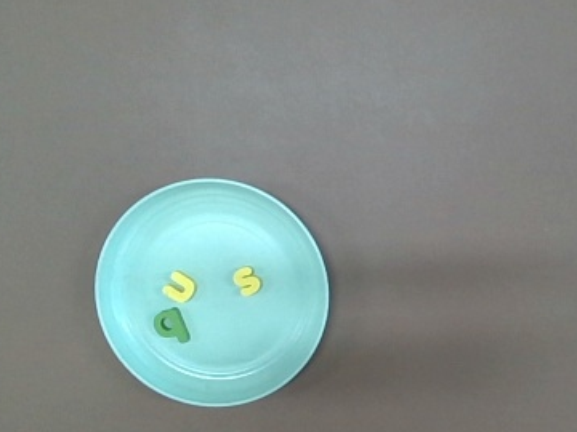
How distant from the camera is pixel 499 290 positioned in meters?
0.53

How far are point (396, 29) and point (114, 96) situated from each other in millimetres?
245

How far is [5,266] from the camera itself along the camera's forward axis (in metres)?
0.57

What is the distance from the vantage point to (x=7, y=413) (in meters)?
0.58

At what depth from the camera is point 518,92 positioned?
0.52 m

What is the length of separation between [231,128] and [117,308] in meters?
0.18

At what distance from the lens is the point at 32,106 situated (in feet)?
1.83

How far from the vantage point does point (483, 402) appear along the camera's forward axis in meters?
0.54

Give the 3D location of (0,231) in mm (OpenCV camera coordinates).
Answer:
(-253, 15, 569)

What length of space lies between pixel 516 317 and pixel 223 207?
0.901 feet

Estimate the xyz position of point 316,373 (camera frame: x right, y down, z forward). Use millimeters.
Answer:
(26, 143, 550)

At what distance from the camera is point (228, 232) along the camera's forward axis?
0.55 meters

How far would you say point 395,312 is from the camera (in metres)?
0.54

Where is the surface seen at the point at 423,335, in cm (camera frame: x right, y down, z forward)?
(12.1, 10.6, 53.8)

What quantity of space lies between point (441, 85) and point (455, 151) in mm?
56

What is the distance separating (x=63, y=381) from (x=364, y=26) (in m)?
0.41

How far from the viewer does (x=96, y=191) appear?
55.8 cm

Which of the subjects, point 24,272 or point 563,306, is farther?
point 24,272

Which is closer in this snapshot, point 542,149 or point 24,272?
point 542,149

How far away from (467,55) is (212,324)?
12.53 inches
